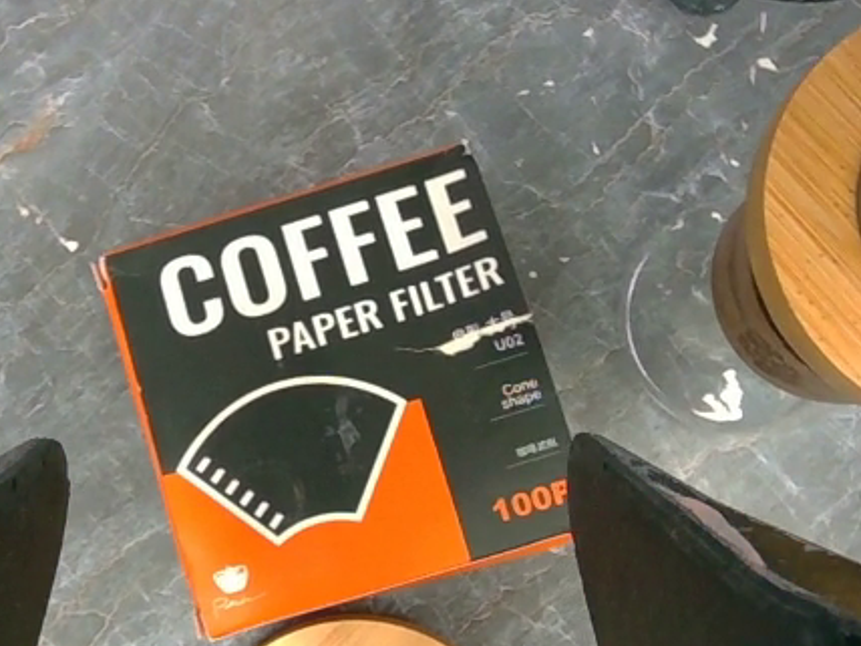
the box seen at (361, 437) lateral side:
Right.
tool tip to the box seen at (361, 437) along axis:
0.076 m.
